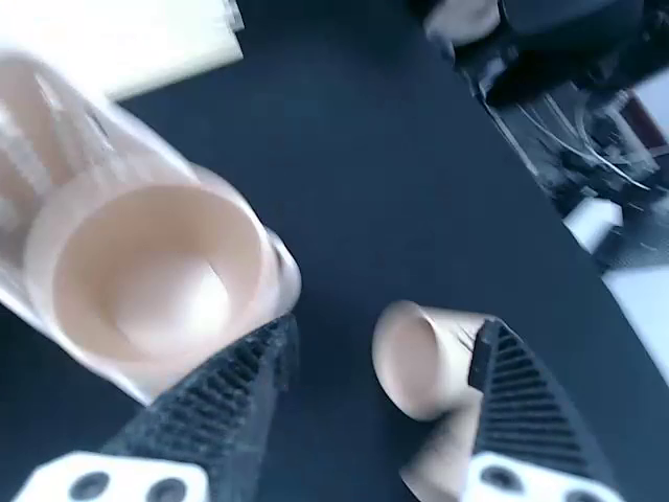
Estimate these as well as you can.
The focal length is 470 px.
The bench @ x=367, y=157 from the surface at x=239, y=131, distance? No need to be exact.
0.11 metres
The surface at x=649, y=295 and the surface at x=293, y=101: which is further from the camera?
the surface at x=649, y=295
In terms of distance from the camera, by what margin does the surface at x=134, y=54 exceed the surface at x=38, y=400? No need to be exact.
0.06 metres
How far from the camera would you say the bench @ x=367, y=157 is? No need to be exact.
0.40 metres
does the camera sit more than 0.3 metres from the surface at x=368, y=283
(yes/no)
yes
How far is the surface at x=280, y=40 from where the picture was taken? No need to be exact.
0.39 metres
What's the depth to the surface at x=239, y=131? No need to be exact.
0.36 metres
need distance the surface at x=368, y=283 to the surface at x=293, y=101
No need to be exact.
0.16 metres
